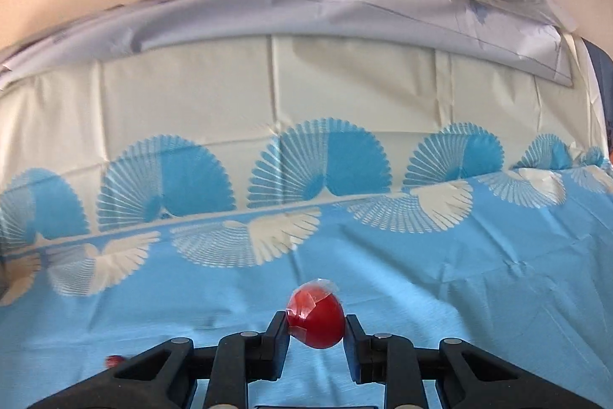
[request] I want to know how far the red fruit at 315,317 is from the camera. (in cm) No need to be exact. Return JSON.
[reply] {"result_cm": 13}
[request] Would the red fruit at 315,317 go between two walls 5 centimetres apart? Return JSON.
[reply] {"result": true}
